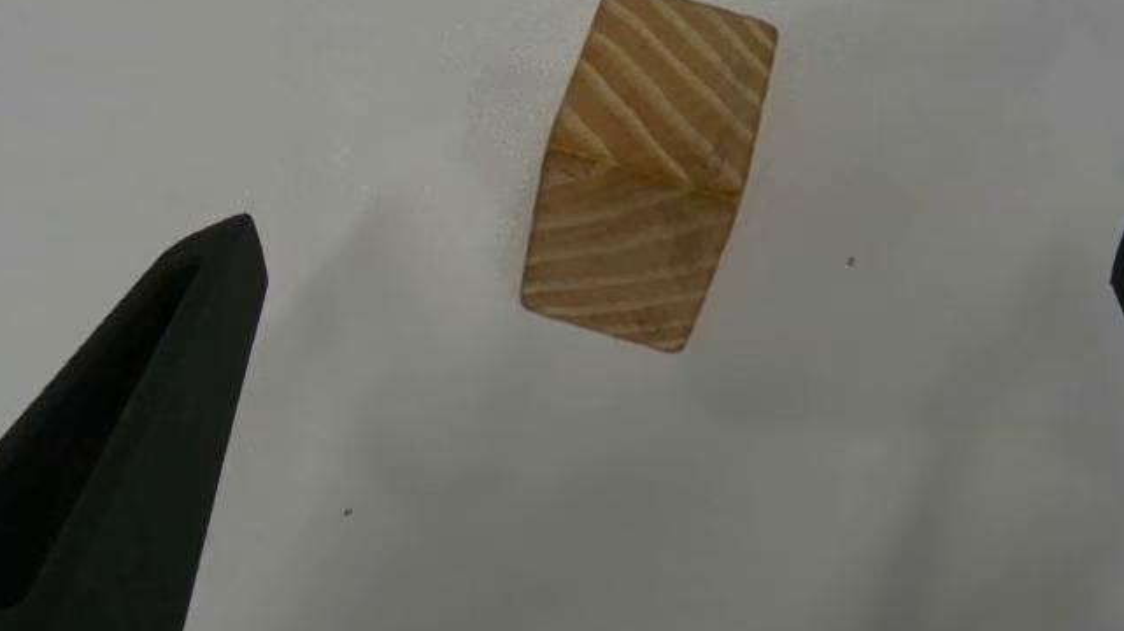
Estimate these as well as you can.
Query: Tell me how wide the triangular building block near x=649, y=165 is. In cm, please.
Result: 2.4 cm.
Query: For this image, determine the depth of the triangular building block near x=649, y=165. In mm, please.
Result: 137 mm.
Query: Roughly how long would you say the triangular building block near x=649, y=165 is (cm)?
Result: 4.8 cm.
